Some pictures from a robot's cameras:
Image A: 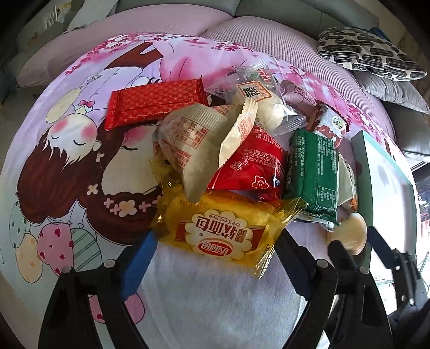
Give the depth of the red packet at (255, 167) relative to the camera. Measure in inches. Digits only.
4.6
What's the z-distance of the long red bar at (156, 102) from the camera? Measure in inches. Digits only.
6.5
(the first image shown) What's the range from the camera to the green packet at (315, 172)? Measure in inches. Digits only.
4.5
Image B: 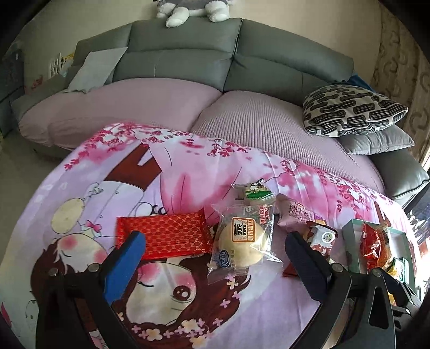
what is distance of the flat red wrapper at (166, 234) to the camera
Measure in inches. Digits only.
7.2
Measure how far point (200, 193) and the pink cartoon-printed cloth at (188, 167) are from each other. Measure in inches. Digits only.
2.3
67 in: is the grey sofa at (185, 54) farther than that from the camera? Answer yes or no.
No.
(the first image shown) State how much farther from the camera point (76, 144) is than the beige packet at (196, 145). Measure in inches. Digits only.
2.2
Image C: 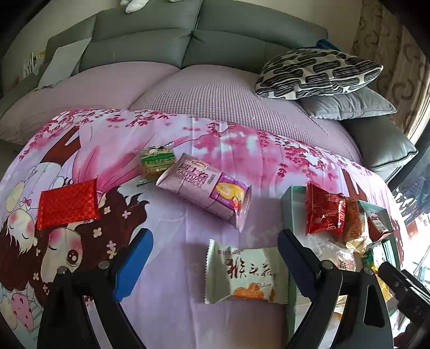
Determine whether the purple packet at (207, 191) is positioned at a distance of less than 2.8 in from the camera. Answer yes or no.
No.
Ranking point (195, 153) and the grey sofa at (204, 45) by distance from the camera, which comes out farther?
grey sofa at (204, 45)
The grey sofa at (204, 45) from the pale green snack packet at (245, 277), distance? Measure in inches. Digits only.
37.0
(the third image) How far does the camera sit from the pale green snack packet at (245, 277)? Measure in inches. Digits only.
5.2
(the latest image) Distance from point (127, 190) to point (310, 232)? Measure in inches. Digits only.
9.4
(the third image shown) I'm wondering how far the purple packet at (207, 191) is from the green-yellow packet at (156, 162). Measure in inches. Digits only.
3.4
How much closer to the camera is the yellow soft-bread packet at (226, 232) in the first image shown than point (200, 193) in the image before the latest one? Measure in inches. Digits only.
5.8
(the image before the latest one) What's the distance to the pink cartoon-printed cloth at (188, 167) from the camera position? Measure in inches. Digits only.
11.2
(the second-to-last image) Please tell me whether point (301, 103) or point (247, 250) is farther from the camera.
point (301, 103)
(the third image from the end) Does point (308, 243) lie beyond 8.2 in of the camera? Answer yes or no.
No.
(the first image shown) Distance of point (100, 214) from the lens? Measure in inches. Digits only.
4.8
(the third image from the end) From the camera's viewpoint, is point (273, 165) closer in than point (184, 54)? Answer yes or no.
Yes.
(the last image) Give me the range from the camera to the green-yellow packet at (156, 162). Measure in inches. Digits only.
8.3
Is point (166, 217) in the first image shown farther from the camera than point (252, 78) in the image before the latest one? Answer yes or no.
No.
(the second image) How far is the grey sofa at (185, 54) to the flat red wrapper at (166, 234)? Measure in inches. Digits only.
38.6
